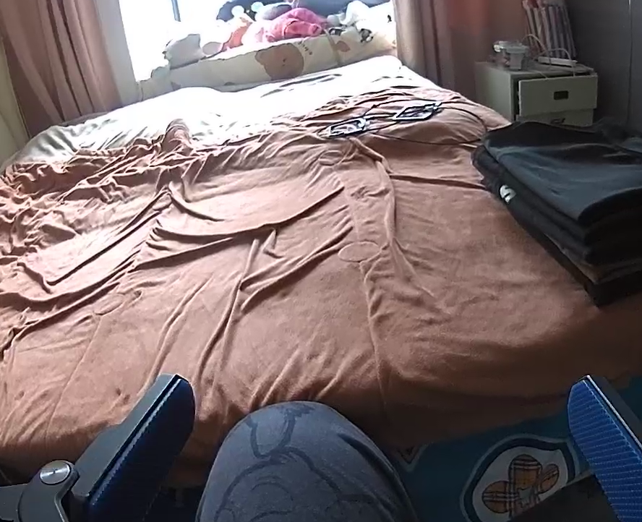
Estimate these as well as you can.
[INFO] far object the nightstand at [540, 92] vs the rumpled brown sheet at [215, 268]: nightstand
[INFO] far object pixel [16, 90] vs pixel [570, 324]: pixel [16, 90]
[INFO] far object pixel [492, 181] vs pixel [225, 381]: pixel [492, 181]
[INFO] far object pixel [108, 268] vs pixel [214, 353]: pixel [108, 268]
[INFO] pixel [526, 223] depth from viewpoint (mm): 352
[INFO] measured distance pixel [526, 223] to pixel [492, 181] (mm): 62
